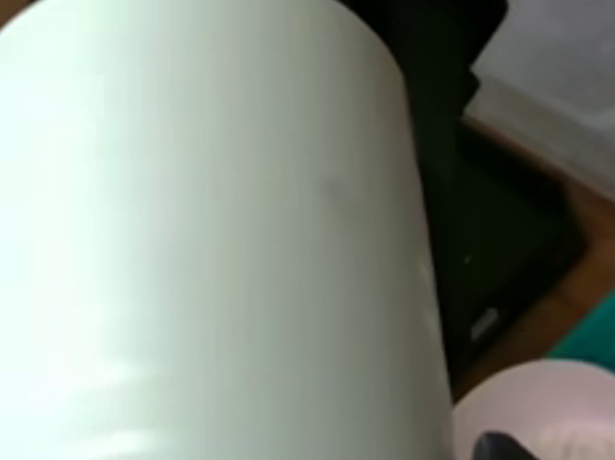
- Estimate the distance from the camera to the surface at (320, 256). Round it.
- 9 cm.
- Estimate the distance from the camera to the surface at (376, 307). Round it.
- 9 cm.
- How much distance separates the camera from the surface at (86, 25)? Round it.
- 10 cm.
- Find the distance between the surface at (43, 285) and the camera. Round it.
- 8 cm.
